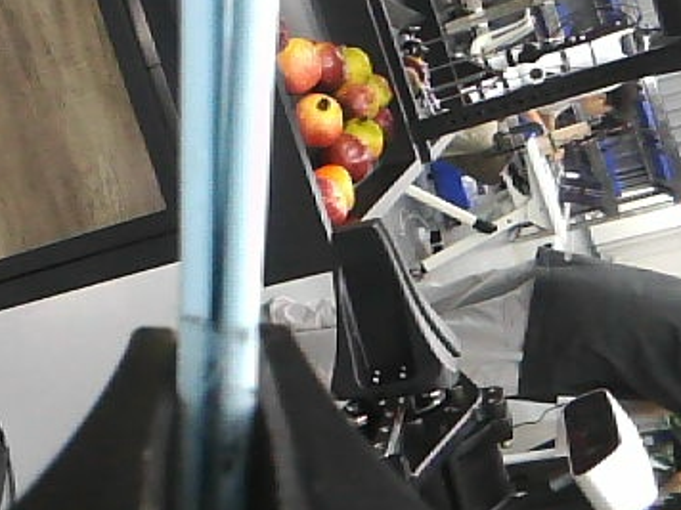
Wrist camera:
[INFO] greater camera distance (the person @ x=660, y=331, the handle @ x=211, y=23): The person.
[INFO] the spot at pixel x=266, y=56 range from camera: 0.1 m.
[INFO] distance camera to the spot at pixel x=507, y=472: 0.4 m.
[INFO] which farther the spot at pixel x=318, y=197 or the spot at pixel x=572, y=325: The spot at pixel x=572, y=325.
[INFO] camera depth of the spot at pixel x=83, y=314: 1.9 m.
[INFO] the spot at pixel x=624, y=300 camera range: 2.1 m.
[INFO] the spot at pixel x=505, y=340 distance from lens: 2.2 m.
